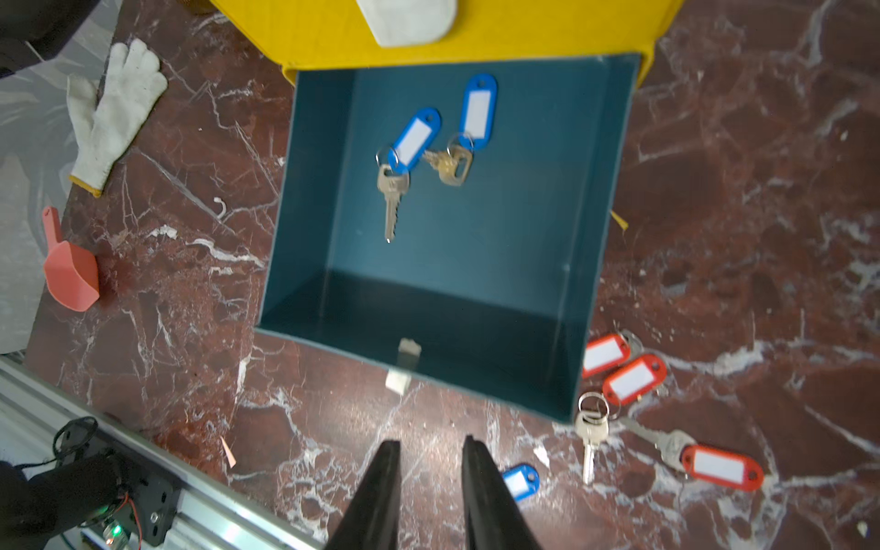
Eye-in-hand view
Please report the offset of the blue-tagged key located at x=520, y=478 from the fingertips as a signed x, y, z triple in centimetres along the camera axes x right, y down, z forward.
(7.6, 10.6, 16.3)
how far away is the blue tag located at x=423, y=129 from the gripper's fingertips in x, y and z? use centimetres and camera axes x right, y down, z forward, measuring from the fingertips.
(-0.5, -15.4, 13.6)
